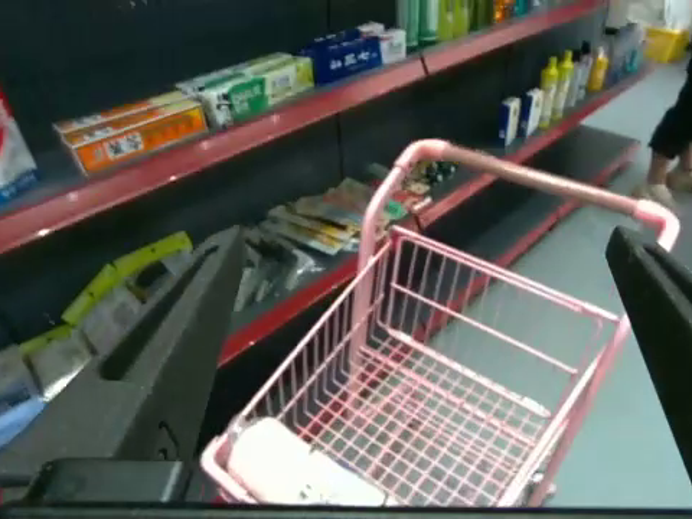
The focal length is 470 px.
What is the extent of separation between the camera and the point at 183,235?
1107 millimetres

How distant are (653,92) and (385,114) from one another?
2.282m

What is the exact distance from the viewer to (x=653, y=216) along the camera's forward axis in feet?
1.878

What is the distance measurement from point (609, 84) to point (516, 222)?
2.434 ft

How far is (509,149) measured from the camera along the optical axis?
149.5cm

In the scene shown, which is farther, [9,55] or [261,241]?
[261,241]

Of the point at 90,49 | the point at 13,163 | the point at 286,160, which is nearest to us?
the point at 13,163

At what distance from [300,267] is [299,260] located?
0.74 inches

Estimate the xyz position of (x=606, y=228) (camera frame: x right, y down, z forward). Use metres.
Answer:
(1.094, -0.130, 1.901)

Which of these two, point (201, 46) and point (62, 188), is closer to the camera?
point (62, 188)

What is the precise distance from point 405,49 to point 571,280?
1.132 metres

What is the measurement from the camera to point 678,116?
5.888 ft

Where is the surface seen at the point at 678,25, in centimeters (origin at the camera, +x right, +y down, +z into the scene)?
(236.0, -167.0, 315.1)

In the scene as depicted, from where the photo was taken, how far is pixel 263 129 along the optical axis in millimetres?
819

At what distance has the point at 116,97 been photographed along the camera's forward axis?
0.946m

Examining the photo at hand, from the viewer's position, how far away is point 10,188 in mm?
652

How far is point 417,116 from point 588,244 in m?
0.928

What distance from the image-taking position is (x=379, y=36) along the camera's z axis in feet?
3.120

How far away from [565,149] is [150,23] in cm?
179.5

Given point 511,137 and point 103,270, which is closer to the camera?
point 103,270

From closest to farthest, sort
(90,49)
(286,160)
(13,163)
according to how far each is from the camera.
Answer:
(13,163) < (90,49) < (286,160)

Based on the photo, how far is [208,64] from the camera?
1034mm

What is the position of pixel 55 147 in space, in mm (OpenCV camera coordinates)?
(-460, -178, 791)
